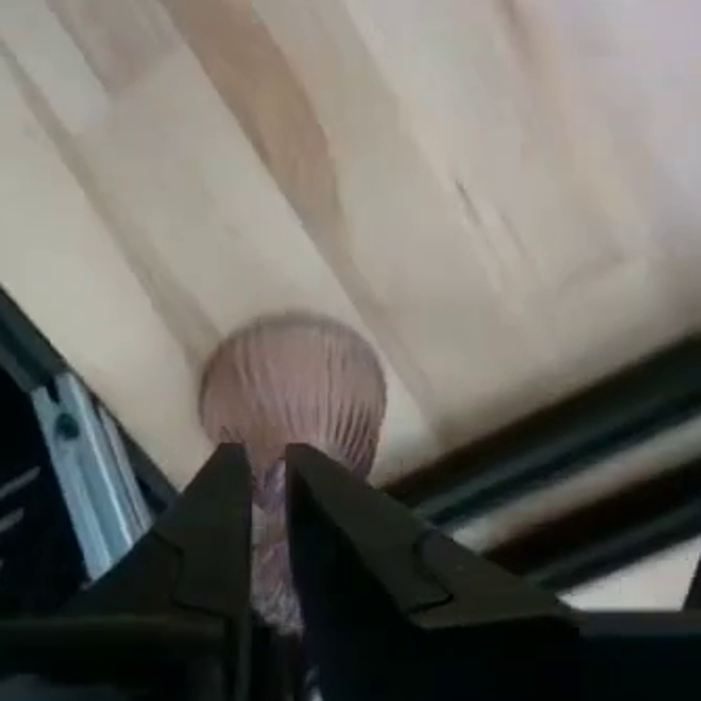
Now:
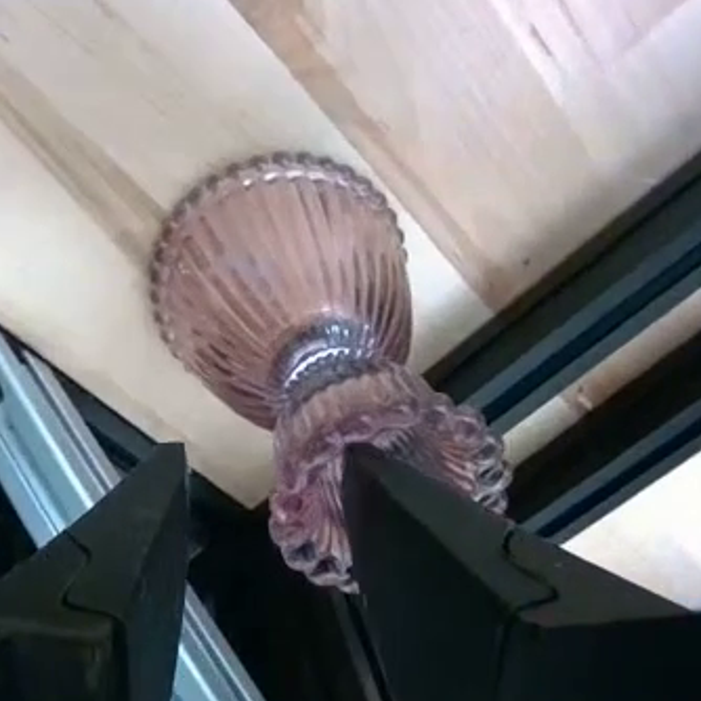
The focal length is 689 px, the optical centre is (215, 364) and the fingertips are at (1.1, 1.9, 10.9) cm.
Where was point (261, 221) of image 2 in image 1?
[285, 364]
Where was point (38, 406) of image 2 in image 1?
[102, 449]
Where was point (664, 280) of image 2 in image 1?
[566, 458]
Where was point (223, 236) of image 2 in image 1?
[257, 367]
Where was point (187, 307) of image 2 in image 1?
[224, 410]
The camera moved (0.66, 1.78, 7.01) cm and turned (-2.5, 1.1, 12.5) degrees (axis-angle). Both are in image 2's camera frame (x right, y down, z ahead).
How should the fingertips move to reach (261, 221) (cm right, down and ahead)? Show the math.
Match in image 1: (285, 364)
Lens distortion: small
Corrected for the turn = (285, 364) rotated by (2.5, -1.1, -12.5) degrees = (267, 320)
Parallax in y = 320 − 221 = 99 px
Pixels from centre = 320 − 364 = -44 px
Depth = (focal length × move down − pixels from centre × move ahead) / parallax = (689 × 1.78 − (-44) × 7.01) / 99 = (1226.42 − (-308.44)) / 99 = 1534.86 / 99 = 15.5 cm
Right of the camera = (x − centre x) × depth / focal length = (261 − 215) × 15.5 / 689 = 1.0 cm
Down from the camera = (y − centre y) × depth / focal length = (221 − 364) × 15.5 / 689 = -3.2 cm
Offset = (right, down, depth) − fingertips = (1.0, -3.2, 15.5) − (1.1, 1.9, 10.9) = (-0.1, -5.1, 4.6) cm
Between the fingers? no
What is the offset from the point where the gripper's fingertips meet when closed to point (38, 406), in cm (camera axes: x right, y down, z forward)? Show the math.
Match in image 1: (102, 449)
Lens distortion: small
Corrected for the turn = (102, 449) rotated by (2.5, -1.1, -12.5) degrees = (107, 443)
Parallax in x = 107 − 38 = 69 px
Pixels from centre = 107 − 215 = -108 px
Depth = (focal length × move right − pixels from centre × move ahead) / parallax = (689 × 0.66 − (-108) × 7.01) / 69 = (454.74 − (-757.08)) / 69 = 1211.82 / 69 = 17.6 cm
Right of the camera = (x − centre x) × depth / focal length = (38 − 215) × 17.6 / 689 = -4.5 cm
Down from the camera = (y − centre y) × depth / focal length = (406 − 364) × 17.6 / 689 = 1.1 cm
Offset = (right, down, depth) − fingertips = (-4.5, 1.1, 17.6) − (1.1, 1.9, 10.9) = (-5.6, -0.8, 6.7) cm
Between the fingers? no
